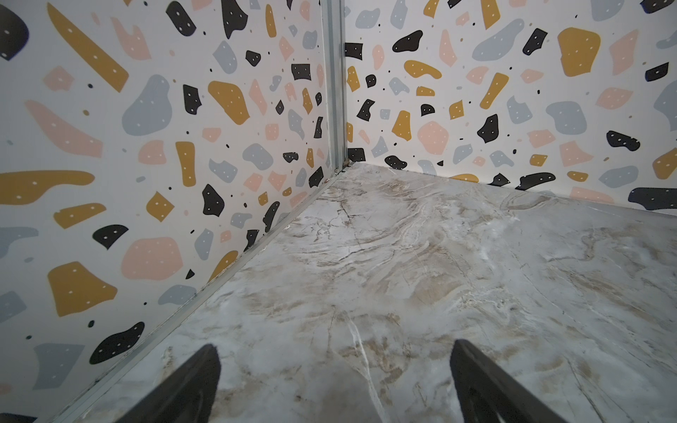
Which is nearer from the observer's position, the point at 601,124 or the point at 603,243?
the point at 603,243

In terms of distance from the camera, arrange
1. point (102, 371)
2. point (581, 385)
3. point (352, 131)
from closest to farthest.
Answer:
point (581, 385), point (102, 371), point (352, 131)

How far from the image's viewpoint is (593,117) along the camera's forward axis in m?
0.352

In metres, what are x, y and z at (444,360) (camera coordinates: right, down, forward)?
(0.089, 0.104, 0.191)

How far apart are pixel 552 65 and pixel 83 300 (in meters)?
0.638

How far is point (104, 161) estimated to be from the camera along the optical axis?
0.222m

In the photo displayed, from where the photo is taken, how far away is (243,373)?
200 millimetres

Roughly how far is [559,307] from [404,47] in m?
0.421

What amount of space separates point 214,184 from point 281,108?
16.9 centimetres

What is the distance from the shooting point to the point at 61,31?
7.32 inches

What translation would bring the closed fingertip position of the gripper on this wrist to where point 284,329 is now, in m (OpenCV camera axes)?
(-0.047, 0.044, 0.131)

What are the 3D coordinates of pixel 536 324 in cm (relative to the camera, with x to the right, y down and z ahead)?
(18.3, 8.5, 21.3)

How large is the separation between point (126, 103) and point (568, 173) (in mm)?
615

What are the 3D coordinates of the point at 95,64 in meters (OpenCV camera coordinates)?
(-0.206, -0.128, 0.205)

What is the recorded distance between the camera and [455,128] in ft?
1.452

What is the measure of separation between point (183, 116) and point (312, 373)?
11.33 inches

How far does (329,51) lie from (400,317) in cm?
45.9

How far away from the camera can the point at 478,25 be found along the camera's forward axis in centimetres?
36.2

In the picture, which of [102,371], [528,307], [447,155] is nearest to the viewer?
[528,307]

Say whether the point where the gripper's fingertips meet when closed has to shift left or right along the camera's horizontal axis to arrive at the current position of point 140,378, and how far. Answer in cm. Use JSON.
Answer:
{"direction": "left", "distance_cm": 16.5}

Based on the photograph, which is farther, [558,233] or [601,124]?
[601,124]

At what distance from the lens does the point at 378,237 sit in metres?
0.320

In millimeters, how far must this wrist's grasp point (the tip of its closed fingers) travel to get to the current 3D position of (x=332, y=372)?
116

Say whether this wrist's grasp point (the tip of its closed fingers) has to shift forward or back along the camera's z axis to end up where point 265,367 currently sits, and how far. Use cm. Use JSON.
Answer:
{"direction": "forward", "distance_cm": 10.7}

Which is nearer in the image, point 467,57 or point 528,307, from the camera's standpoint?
point 528,307

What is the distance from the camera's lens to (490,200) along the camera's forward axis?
0.382 m

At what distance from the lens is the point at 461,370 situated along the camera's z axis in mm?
86
